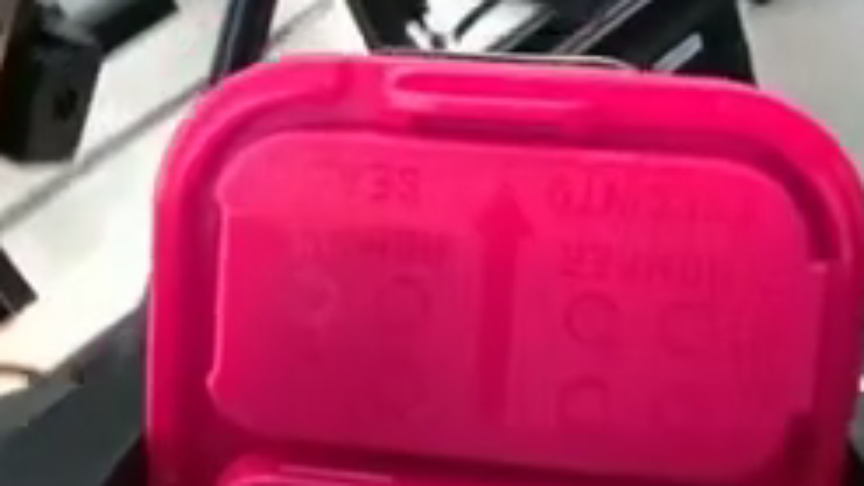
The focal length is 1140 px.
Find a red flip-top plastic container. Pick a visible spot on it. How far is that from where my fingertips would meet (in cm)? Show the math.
Where the fingertips would meet: at (451, 369), depth ~ 11.0 cm
Red flip-top plastic container: at (512, 288), depth ~ 7.3 cm
Ahead = object depth - fingertip depth = 7.3 - 11.0 = -3.7 cm
Right of the fingertips ~ 0.1 cm
Down from the fingertips ~ -1.2 cm
Distance = sqrt(ahead**2 + right**2 + down**2) = sqrt((-3.7)**2 + 0.1**2 + (-1.2)**2) = 3.9 cm
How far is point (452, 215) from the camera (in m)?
0.073
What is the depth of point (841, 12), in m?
2.123
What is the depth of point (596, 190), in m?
0.072
